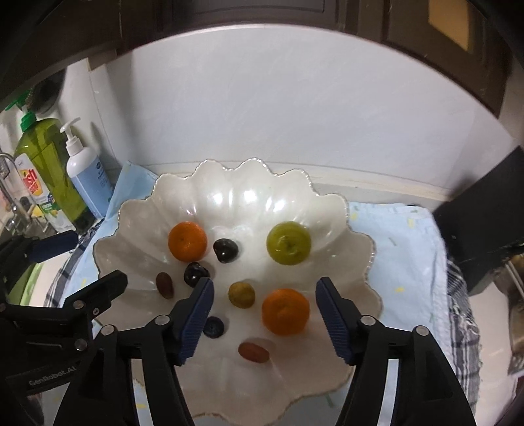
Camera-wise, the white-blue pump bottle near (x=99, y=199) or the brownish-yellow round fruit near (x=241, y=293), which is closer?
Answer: The brownish-yellow round fruit.
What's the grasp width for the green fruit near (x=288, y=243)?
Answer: 1.8 inches.
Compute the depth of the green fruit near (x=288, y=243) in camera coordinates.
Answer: 7.8 inches.
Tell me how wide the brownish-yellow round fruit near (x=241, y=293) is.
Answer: 1.0 inches.
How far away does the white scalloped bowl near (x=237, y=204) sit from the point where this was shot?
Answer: 10.4 inches.
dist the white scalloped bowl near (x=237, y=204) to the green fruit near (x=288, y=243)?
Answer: 3.9 inches.
